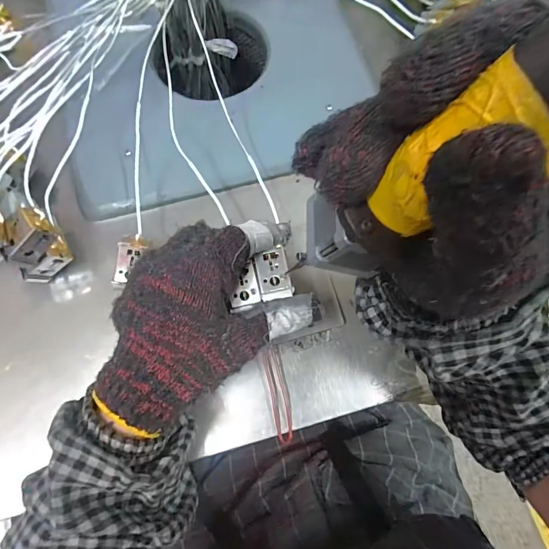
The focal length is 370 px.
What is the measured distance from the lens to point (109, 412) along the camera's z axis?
21.5 cm

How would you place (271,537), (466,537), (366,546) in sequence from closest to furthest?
(466,537) < (366,546) < (271,537)

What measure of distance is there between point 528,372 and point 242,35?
445 millimetres

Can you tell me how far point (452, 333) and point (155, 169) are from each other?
301 mm

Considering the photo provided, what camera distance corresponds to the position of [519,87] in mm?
96

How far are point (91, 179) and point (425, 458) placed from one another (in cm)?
52.6

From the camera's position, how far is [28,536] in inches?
8.47

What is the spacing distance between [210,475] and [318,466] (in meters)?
0.155

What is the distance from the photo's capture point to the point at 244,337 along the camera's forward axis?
0.759ft

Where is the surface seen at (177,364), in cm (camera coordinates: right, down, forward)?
(-5.6, 5.2, 21.5)

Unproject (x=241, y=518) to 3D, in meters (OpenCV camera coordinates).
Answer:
(-0.040, 0.293, 0.448)

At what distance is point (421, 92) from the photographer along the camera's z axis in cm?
11.2

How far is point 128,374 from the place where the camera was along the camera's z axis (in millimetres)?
215

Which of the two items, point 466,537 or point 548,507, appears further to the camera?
point 466,537

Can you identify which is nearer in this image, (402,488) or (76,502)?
(76,502)

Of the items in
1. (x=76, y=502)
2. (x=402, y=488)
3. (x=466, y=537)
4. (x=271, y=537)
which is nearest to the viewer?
(x=76, y=502)

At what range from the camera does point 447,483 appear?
50.1 centimetres

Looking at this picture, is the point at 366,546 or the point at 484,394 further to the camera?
the point at 366,546

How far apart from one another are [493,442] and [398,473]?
0.812ft

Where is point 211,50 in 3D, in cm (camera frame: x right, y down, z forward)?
(-6.8, -24.0, 40.1)

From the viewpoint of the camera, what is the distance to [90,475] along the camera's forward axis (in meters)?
0.201

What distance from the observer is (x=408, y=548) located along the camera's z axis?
0.975 ft

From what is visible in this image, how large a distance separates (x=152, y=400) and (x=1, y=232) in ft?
0.616
